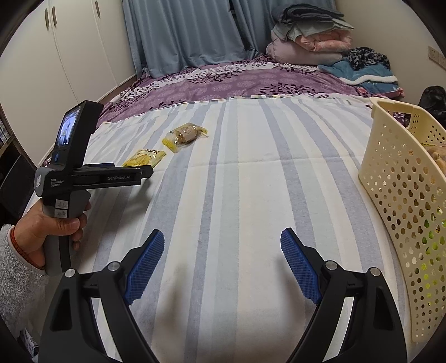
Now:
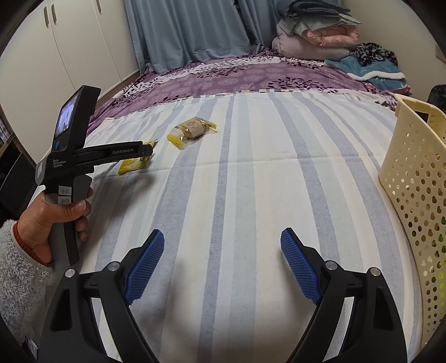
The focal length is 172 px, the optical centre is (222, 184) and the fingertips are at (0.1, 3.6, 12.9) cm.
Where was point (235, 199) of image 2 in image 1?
[221, 196]
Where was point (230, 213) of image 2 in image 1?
[217, 208]
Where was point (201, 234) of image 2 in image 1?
[191, 226]
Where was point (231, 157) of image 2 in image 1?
[219, 159]
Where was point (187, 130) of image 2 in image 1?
[180, 134]
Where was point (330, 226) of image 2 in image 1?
[307, 219]
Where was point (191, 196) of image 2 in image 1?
[183, 194]
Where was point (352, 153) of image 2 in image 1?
[333, 154]
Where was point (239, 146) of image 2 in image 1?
[227, 149]
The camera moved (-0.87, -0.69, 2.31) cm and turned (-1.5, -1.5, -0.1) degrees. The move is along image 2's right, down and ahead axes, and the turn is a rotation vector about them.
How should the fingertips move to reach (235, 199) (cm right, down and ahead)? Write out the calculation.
Match in image 1: (221, 196)
Lens distortion: too large to triangulate
Depth ≈ 17.4 cm
Right of the camera = (x - centre x) * depth / focal length = (235 - 222) * 17.4 / 172 = 1.3 cm
Down from the camera = (y - centre y) * depth / focal length = (199 - 184) * 17.4 / 172 = 1.5 cm
Offset = (right, down, depth) - fingertips = (1.3, 1.5, 17.4) - (0.1, 3.6, 12.9) = (1.2, -2.1, 4.5) cm
Would the fingertips close on that exact spot? no
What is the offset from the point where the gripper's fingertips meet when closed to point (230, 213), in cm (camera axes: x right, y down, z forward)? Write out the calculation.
Match in image 1: (217, 208)
Lens distortion: small
Corrected for the turn = (217, 208) rotated by (1.5, 1.5, 0.1) degrees = (221, 203)
Shift in y = 203 - 213 = -10 px
Pixels from centre = 203 - 184 = 19 px
Depth = (focal length * move down - pixels from centre * move ahead) / shift = (172 * (-0.69) - 19 * 2.31) / (-10) = (-118.68 - 43.89) / (-10) = -162.57 / (-10) = 16.3 cm
Right of the camera = (x - centre x) * depth / focal length = (230 - 222) * 16.3 / 172 = 0.8 cm
Down from the camera = (y - centre y) * depth / focal length = (213 - 184) * 16.3 / 172 = 2.7 cm
Offset = (right, down, depth) - fingertips = (0.8, 2.7, 16.3) - (0.1, 3.6, 12.9) = (0.7, -0.9, 3.4) cm
Would the fingertips close on that exact spot? no
